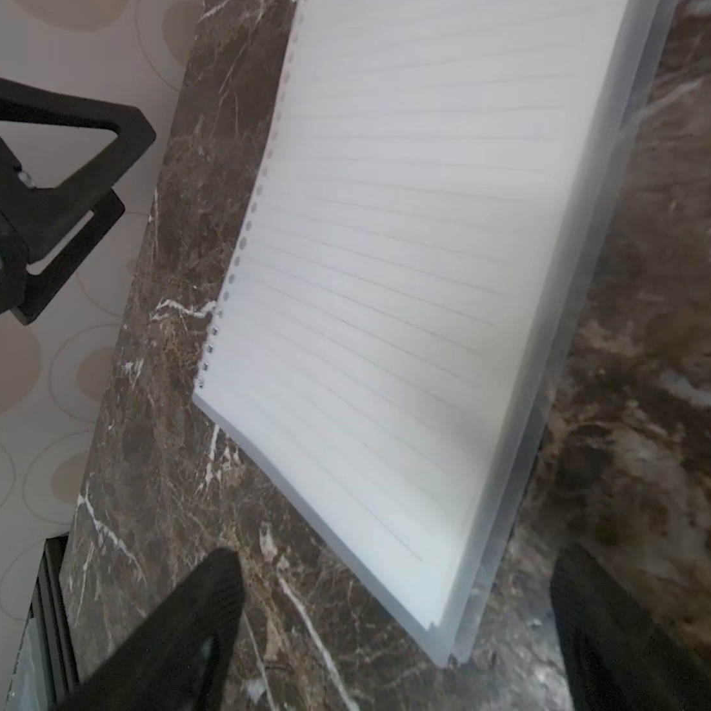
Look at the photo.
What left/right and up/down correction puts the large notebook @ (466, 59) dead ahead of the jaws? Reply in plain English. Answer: 2.4 cm to the right and 9.7 cm up, then it's aligned.
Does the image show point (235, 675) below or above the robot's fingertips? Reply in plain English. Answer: Point (235, 675) appears below the robot's fingertips in the image.
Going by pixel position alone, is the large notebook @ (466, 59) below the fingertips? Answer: No.
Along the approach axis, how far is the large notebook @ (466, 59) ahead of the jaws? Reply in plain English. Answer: Still 11.5 cm.
